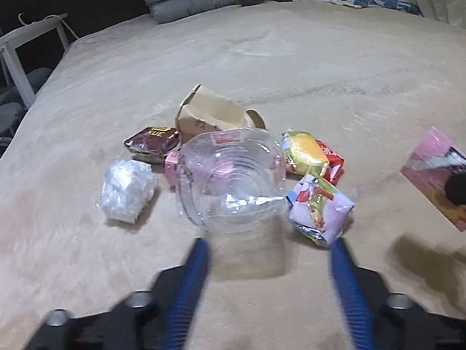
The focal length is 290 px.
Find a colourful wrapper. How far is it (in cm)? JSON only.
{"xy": [321, 209], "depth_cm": 21.8}
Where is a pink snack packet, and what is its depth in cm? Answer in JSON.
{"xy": [436, 158], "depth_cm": 14.8}
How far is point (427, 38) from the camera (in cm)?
67.1
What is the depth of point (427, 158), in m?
0.15
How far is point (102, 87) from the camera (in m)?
0.53
